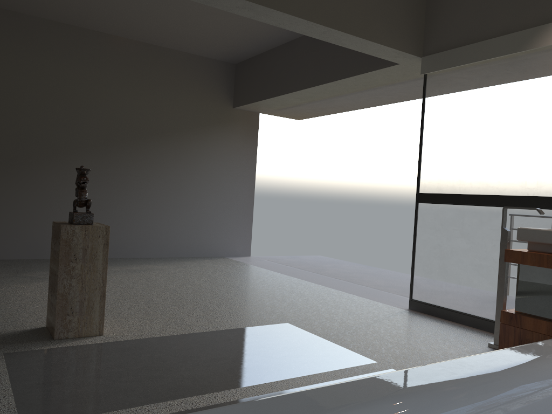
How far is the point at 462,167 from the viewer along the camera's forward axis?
257 inches

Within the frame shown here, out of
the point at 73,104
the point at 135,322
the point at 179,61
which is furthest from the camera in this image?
the point at 179,61

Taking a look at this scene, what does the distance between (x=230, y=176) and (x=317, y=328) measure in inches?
168

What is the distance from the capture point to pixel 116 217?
21.4 feet

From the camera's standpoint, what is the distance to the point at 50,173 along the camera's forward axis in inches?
238

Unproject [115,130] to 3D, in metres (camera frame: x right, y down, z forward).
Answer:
(-2.18, -0.97, 6.46)

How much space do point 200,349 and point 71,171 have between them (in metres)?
4.15

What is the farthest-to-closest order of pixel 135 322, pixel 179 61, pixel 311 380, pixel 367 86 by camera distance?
1. pixel 179 61
2. pixel 367 86
3. pixel 135 322
4. pixel 311 380

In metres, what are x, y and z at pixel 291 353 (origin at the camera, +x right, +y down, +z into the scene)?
(0.09, 0.93, 2.93)

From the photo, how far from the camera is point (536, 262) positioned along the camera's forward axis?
9.66 feet

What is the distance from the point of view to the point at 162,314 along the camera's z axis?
366 cm

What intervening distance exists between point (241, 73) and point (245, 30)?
137cm

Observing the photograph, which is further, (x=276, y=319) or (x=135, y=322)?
(x=276, y=319)

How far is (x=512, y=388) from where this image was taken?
125 centimetres

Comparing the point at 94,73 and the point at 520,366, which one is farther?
the point at 94,73

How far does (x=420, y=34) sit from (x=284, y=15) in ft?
4.80

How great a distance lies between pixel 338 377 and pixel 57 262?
1.80 meters

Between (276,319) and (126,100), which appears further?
(126,100)

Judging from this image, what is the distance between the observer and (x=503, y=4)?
373 centimetres

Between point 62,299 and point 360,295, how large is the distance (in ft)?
9.89

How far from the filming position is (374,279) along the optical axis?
241 inches

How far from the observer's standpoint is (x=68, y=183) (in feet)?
20.2

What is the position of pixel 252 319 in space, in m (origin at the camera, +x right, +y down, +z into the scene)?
(-0.18, 0.90, 3.69)
